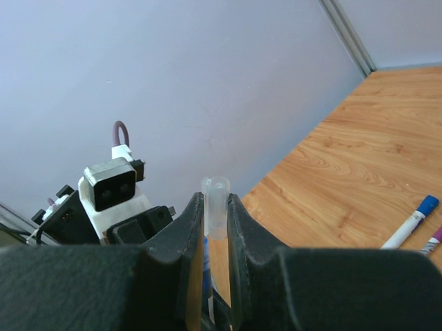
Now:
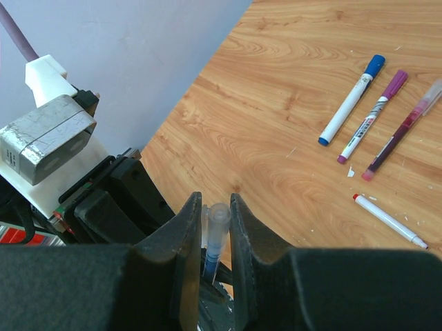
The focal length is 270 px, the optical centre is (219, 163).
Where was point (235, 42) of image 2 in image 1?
[302, 153]
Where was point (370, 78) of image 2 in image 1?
[422, 216]
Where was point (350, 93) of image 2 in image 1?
[401, 226]
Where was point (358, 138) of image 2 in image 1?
hidden
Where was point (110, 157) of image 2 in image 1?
moved
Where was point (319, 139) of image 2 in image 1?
hidden
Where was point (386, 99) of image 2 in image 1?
[437, 241]
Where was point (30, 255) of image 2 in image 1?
on the gripper
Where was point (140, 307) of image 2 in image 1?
on the gripper
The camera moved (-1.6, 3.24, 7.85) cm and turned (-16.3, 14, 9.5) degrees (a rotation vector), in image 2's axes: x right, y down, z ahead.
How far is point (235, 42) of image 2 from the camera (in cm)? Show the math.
Same point in image 1: (302, 153)
Lens distortion: small
Without the rotation = (302, 153) rotated by (16.3, -14, -9.5) degrees = (227, 67)
Disparity in y = 67 - 42 = 25 px
Pixels from centre = 67 - 163 = -96 px
Depth = (focal length * move down - pixels from centre * move ahead) / disparity = (270 * 3.24 - (-96) * 7.85) / 25 = (874.8 - (-753.6)) / 25 = 1628.4 / 25 = 65.1 cm
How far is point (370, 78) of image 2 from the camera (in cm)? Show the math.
Same point in image 1: (422, 216)
Lens distortion: small
Without the rotation = (422, 216) rotated by (16.3, -14, -9.5) degrees = (333, 112)
Disparity in x = 333 - 370 = -37 px
Pixels from centre = 333 - 219 = 114 px
Depth = (focal length * move right - pixels from centre * move ahead) / disparity = (270 * (-1.6) - 114 * 7.85) / (-37) = (-432 - 894.9) / (-37) = -1326.9 / (-37) = 35.9 cm
